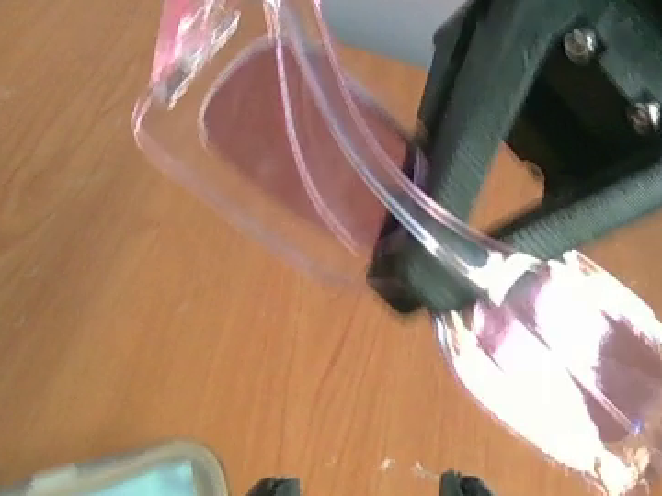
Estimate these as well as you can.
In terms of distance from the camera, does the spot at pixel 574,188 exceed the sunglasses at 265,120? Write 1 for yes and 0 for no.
1
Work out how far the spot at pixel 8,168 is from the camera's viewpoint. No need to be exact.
46 cm
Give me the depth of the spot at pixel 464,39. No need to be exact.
18 cm
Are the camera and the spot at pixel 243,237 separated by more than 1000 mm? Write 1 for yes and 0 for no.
0
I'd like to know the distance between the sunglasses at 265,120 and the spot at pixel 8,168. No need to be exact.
37 cm
